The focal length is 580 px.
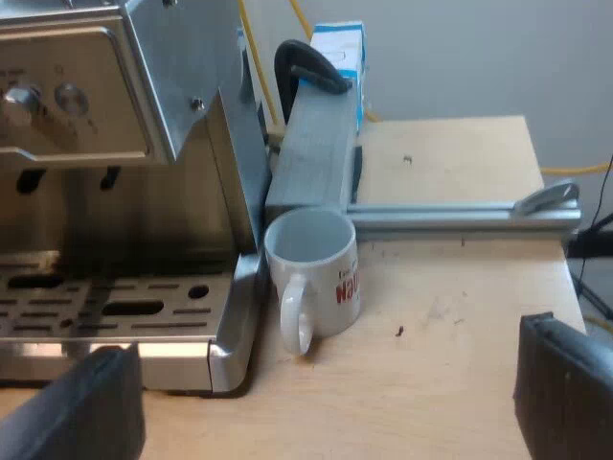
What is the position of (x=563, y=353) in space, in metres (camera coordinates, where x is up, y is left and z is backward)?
(-0.017, -0.037, -0.089)

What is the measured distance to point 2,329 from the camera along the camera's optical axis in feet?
1.70

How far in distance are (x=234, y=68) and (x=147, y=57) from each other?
0.18 meters

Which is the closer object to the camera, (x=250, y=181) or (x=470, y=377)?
(x=470, y=377)

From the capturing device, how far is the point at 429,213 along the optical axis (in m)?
0.63

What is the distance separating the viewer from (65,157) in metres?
0.38

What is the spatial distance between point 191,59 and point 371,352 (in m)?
0.29

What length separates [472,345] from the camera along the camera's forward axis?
1.704 ft

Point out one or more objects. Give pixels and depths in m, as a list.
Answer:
- black clamp grip [306, 68]: 0.792 m
- white mug [312, 273]: 0.489 m
- blue-and-white carton [336, 47]: 0.885 m
- grey metal bar [316, 153]: 0.658 m

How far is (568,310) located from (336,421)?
0.24 meters

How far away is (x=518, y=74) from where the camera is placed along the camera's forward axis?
1.24 metres

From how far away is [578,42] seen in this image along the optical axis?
118.4cm

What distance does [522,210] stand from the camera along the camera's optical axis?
608 millimetres

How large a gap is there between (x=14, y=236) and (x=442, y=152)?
511 mm

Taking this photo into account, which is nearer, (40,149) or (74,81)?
(74,81)

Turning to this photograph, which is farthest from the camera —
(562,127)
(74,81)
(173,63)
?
(562,127)

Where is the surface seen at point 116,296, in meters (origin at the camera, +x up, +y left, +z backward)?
(-0.051, 0.180, -0.534)

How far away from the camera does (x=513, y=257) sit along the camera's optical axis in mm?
600
